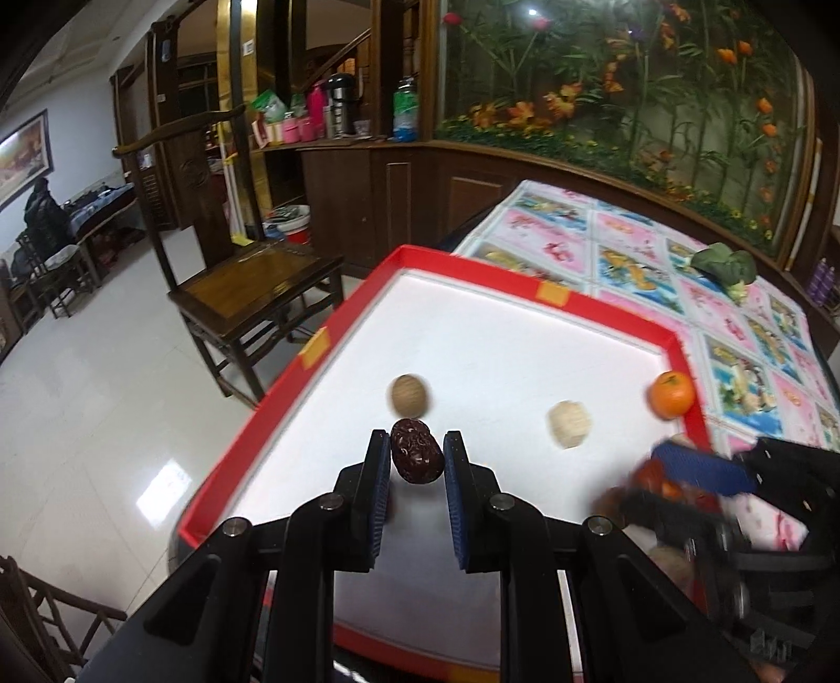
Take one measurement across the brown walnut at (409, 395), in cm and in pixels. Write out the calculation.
True size ~ 2.2 cm
Edge pixels: (388, 398), (429, 394)
Apparent size = sqrt((429 - 388)**2 + (398 - 394)**2) = 41 px
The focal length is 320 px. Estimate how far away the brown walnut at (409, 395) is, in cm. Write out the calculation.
Depth = focal length * true size / apparent size = 320 * 2.2 / 41 = 17.2 cm
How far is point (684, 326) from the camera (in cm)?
27.5
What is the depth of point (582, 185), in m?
1.026
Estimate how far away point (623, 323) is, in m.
0.235
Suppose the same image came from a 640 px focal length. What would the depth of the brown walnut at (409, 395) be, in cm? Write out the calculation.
Depth = focal length * true size / apparent size = 640 * 2.2 / 41 = 34.3 cm
